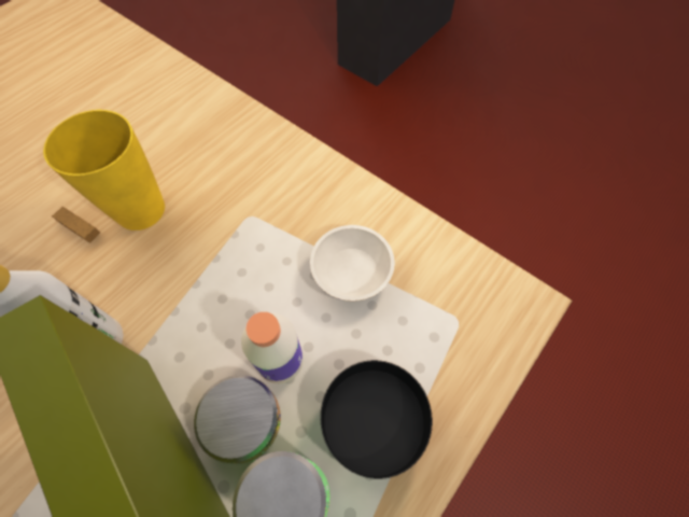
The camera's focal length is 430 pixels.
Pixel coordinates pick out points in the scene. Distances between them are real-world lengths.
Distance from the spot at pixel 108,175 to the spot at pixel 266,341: 0.260 m
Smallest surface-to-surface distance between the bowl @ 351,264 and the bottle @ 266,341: 0.062 m
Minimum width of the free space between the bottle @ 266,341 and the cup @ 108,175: 0.222 m
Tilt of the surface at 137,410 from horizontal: 90°
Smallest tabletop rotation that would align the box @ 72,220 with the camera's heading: 57°
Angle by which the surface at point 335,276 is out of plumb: 89°
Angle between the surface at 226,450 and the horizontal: 0°
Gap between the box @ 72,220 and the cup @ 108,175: 0.023 m
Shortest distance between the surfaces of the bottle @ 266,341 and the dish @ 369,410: 0.042 m
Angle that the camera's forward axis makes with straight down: 27°
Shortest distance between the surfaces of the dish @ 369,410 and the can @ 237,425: 0.045 m
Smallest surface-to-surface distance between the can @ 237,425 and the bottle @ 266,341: 0.006 m
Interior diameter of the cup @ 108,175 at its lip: 0.091 m
